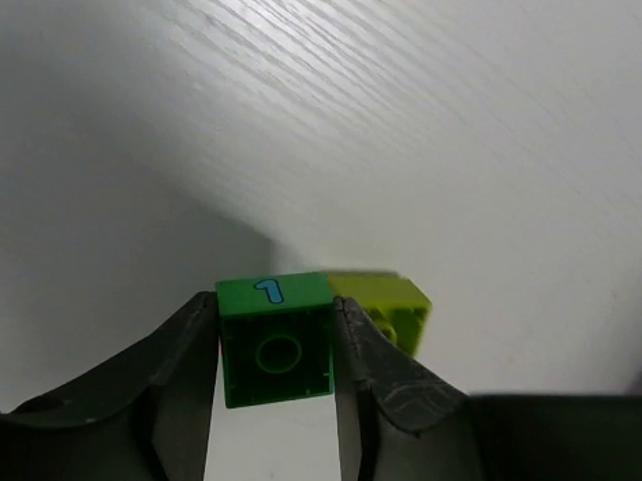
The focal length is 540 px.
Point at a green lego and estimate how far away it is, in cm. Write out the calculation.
Location: (276, 317)
Edge pixels: (273, 277), (284, 399)
Size in the image = √((284 − 273)² + (399 − 277)²) = 122 px
Actual size ≈ 3.4 cm
Distance = focal length × actual size ÷ size in the image = 540 × 3.4 ÷ 122 = 15.0 cm
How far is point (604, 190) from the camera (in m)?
0.207
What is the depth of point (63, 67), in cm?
13.7
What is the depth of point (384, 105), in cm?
16.6
